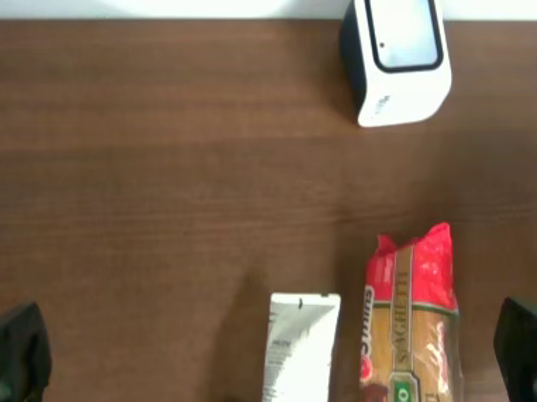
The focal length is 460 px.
To line the gripper up with the packet at (409, 335), it should move 4 in to the right and 8 in down.
Along where the gripper points, the separation between its tips and the white barcode scanner at (393, 51) is 15 in.
In the gripper's forward direction, the gap from the tips to the white tube at (303, 312) measures 8 in.
The remaining forward travel before the fingers are even with the packet at (409, 335) is 7 in.
